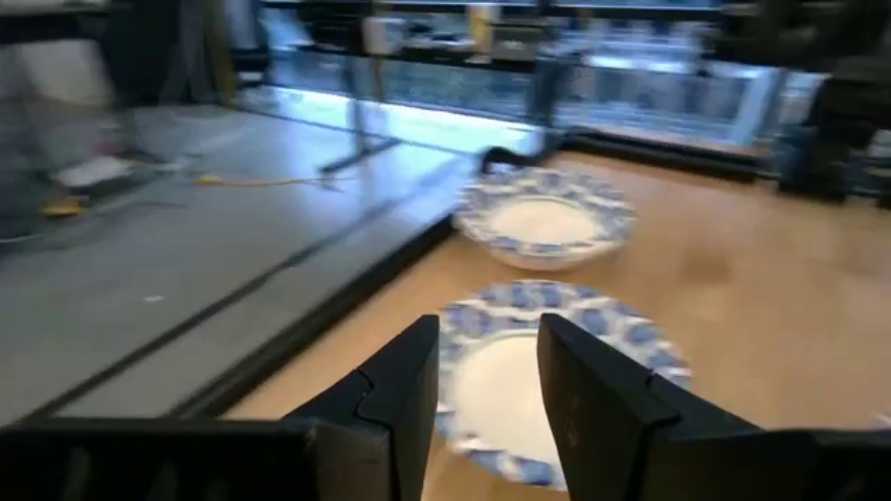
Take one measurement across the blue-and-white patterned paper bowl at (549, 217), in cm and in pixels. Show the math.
Physical span ≈ 18.2 cm
Opposite edges: (456, 211), (631, 227)
Apparent span = √((631 − 456)² + (227 − 211)²) = 176 px
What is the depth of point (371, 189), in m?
2.647
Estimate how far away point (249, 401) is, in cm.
33.2
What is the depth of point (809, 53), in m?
0.393
